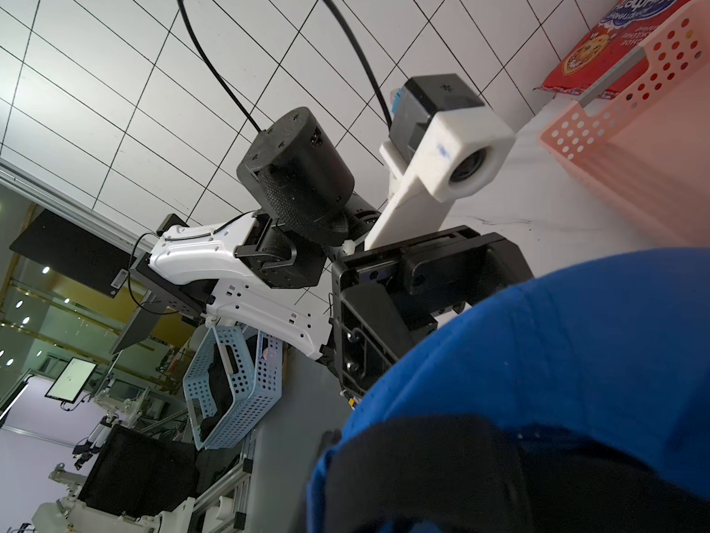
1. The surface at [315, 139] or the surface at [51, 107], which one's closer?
The surface at [315, 139].
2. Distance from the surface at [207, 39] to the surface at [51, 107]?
32.1 centimeters.
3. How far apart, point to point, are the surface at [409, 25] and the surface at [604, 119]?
35.0 centimeters.
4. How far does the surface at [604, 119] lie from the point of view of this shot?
45.4 centimeters.
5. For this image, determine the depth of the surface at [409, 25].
56.8 centimeters.
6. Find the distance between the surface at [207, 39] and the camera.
54.0 centimeters.
